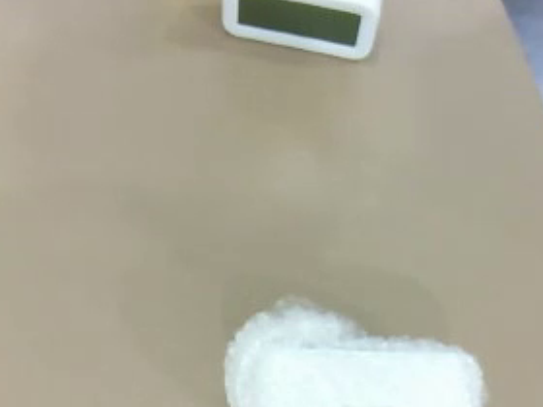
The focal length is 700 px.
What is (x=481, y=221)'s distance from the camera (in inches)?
21.62

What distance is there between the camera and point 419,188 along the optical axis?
1.844 ft

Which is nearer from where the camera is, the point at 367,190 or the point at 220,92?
the point at 367,190

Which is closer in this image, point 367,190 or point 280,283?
point 280,283

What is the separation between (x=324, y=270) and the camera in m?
0.519

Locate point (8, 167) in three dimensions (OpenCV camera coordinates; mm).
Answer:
(-215, -31, 552)

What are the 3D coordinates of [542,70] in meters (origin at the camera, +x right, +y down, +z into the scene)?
(0.796, -0.399, 1.957)

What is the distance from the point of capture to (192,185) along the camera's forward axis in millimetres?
552

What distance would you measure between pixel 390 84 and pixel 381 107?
0.102ft

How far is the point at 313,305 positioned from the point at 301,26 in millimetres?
255

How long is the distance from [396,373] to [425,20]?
1.321 feet

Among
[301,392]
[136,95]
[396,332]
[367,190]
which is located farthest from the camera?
[136,95]

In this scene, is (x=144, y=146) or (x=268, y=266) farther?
(x=144, y=146)

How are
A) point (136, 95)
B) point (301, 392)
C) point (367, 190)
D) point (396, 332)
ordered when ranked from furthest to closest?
point (136, 95) → point (367, 190) → point (396, 332) → point (301, 392)

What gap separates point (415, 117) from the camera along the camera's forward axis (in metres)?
0.602

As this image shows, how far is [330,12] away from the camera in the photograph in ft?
1.939

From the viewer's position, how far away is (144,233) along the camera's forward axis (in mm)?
526

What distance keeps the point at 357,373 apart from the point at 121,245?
21.7 cm

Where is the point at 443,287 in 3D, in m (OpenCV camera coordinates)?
(0.129, 0.062, 0.516)

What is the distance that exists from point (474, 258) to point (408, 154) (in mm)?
106

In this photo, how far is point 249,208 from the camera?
21.42 inches

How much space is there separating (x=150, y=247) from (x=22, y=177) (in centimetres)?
12.7

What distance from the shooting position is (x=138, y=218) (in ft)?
1.748
